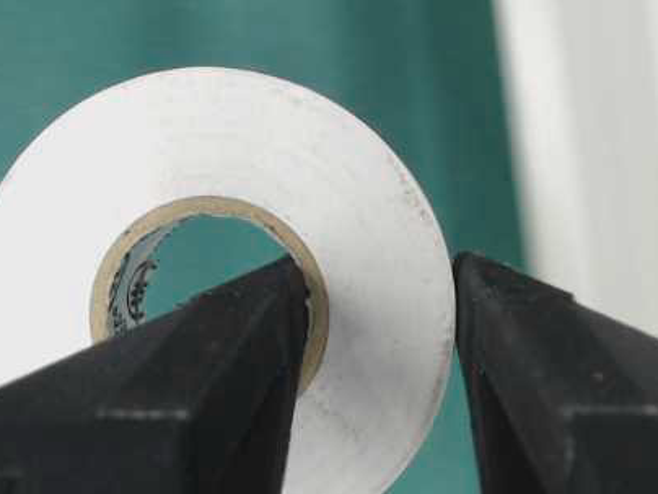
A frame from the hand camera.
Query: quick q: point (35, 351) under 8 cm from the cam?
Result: nope
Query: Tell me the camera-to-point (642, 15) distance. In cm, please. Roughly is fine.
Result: Maybe 24 cm.
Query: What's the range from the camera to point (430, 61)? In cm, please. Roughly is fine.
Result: Estimated at 24 cm.
